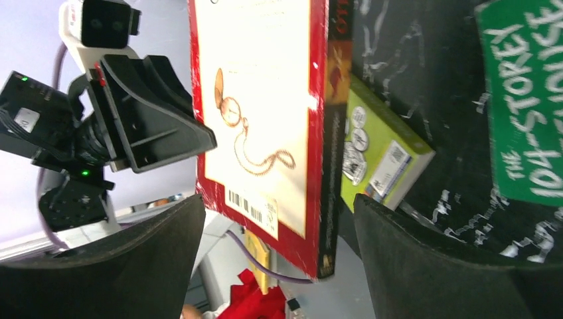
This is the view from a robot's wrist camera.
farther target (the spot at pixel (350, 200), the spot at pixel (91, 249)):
the spot at pixel (350, 200)
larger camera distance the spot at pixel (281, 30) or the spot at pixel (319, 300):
the spot at pixel (319, 300)
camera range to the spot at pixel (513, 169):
19.0 cm
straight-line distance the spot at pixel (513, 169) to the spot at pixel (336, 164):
13.9 cm
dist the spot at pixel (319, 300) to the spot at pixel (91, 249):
64.1 cm
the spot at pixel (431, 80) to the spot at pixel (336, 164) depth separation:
11.8 cm
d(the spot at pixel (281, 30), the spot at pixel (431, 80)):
18.0 cm
